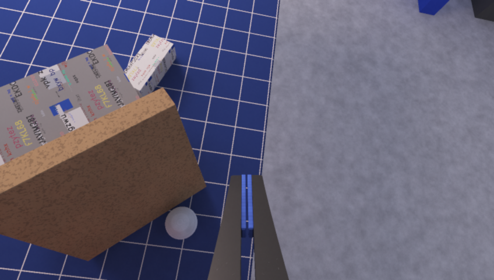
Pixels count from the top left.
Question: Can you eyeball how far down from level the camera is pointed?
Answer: 69 deg

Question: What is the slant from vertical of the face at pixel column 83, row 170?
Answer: 16 deg

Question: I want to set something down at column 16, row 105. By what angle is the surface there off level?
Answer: 0 deg

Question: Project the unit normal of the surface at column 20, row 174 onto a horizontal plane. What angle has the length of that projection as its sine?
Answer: 16 deg

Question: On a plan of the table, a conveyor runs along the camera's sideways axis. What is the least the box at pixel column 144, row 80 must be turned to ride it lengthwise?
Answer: 65 deg

